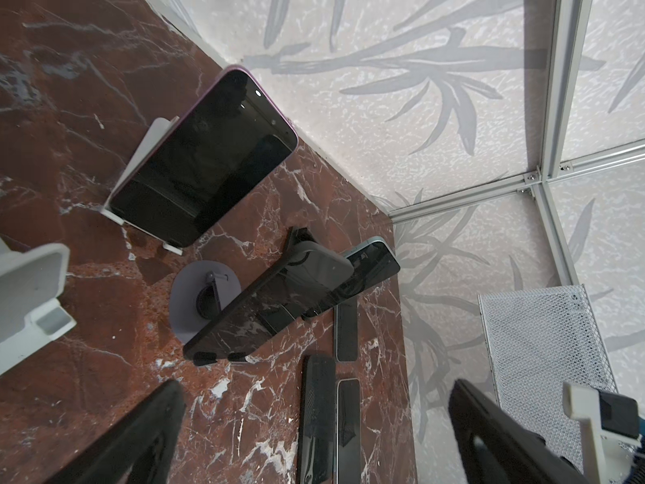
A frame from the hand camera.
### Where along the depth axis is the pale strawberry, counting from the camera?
Not in the image.

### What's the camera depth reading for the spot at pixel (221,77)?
Approx. 172 mm.

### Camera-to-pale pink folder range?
Not visible.

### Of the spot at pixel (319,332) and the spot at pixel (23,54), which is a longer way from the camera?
The spot at pixel (319,332).

